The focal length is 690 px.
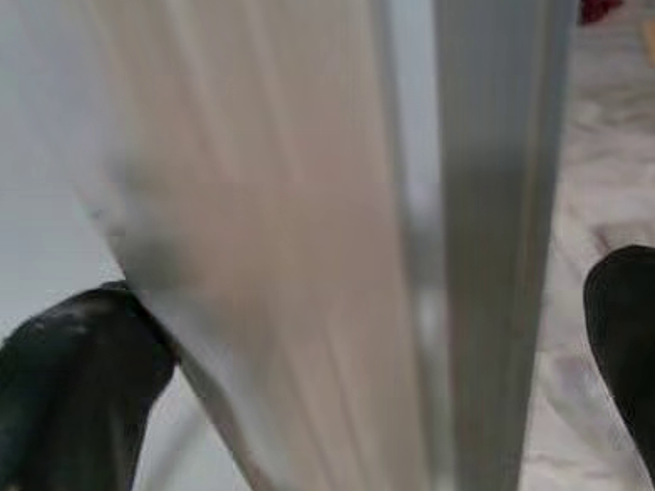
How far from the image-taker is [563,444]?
2.768ft

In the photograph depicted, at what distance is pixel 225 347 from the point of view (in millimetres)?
97

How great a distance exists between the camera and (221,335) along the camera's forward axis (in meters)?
0.096

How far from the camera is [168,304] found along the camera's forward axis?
0.089 metres

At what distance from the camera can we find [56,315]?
7.8 cm

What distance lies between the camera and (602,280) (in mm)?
118

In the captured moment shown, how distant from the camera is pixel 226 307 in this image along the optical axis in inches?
3.62
